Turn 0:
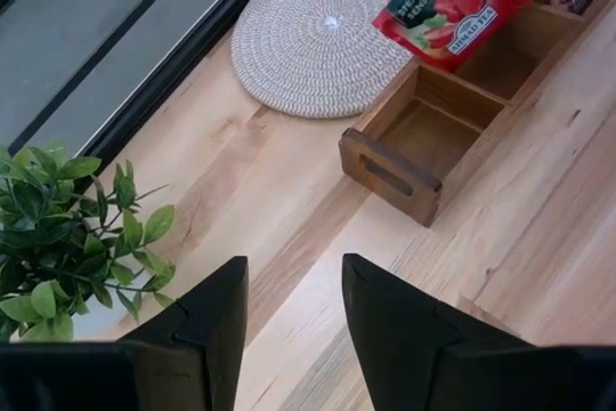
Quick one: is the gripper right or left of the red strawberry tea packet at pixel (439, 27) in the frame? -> left
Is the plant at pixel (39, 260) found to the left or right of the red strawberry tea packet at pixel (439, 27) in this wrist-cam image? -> left
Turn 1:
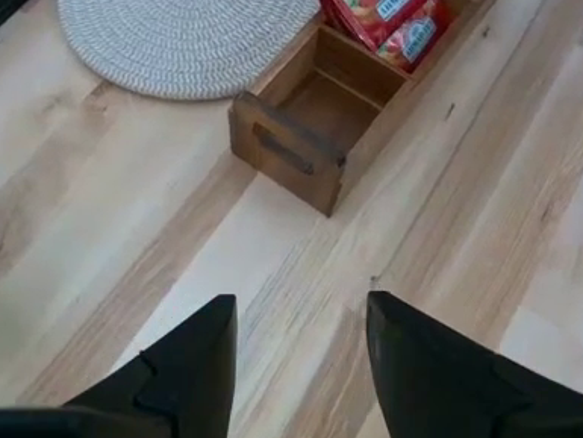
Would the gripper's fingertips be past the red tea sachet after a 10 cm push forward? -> No
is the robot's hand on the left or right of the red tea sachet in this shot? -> left
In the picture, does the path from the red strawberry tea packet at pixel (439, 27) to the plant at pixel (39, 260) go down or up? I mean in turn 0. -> down
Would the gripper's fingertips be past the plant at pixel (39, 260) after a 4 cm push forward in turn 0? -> No
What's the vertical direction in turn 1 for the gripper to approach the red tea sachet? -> up
